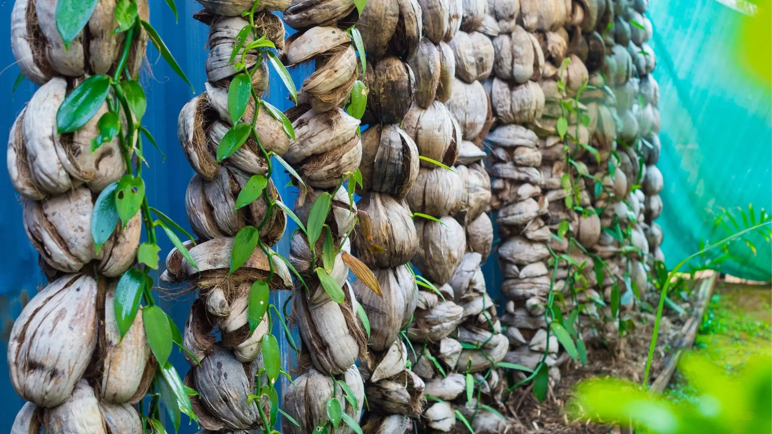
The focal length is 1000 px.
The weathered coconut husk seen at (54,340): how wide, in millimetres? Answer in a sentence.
Edge to edge, the weathered coconut husk seen at (54,340) spans 119 mm.
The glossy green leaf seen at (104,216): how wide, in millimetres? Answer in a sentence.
Edge to edge, the glossy green leaf seen at (104,216) spans 40 mm.
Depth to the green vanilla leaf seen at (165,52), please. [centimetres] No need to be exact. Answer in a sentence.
The green vanilla leaf seen at (165,52) sits 155 cm from the camera.
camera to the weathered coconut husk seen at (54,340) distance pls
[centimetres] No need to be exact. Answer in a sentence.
Seen from the camera, the weathered coconut husk seen at (54,340) lies at a depth of 143 cm.
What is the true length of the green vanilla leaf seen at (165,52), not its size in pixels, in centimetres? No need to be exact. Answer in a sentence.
In real life, the green vanilla leaf seen at (165,52) is about 14 cm long.
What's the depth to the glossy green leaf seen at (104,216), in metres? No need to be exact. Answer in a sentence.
The range from the camera to the glossy green leaf seen at (104,216) is 1.43 m.
